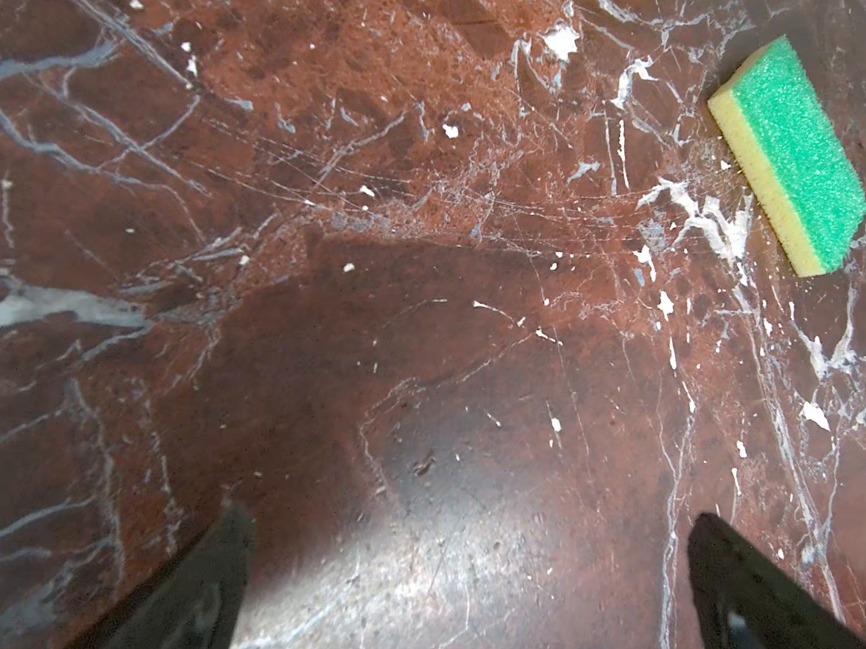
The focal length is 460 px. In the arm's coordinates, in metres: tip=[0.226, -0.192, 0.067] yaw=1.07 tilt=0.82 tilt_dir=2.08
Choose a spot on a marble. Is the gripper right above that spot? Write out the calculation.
Marble: at (288, 217)
Going straight down, the gripper lands at: (375, 485)
Offset right in the image: about -0.031 m
Offset up in the image: about 0.078 m
Image right, in the arm's axes = (cos(yaw), sin(yaw)) = (cos(1.07), sin(1.07)) = (0.480, 0.877)
Image up, in the arm's axes = (-sin(yaw), cos(yaw)) = (-0.877, 0.480)
Move = offset right * image right + offset up * image up = -0.031 * (0.480, 0.877) + 0.078 * (-0.877, 0.480) = (-0.083, 0.010) m
Target = tip + move = (0.226, -0.192) + (-0.083, 0.010) = (0.143, -0.182) m
Distance to move = sqrt((-0.083)^2 + 0.010^2) = 0.084 m
Lined up (within 0.02 m)? 0.084 >= 0.02, so no
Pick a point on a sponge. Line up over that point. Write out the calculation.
Sponge: at (767, 112)
Going straight down, the gripper lands at: (375, 485)
Offset right in the image: about 0.209 m
Offset up in the image: about 0.164 m
Image right, in the arm's axes = (cos(yaw), sin(yaw)) = (cos(1.07), sin(1.07)) = (0.480, 0.877)
Image up, in the arm's axes = (-sin(yaw), cos(yaw)) = (-0.877, 0.480)
Move = offset right * image right + offset up * image up = 0.209 * (0.480, 0.877) + 0.164 * (-0.877, 0.480) = (-0.044, 0.262) m
Target = tip + move = (0.226, -0.192) + (-0.044, 0.262) = (0.182, 0.070) m
Distance to move = sqrt((-0.044)^2 + 0.262^2) = 0.266 m
Lined up to begin with (within 0.02 m)? 0.266 >= 0.02, so no
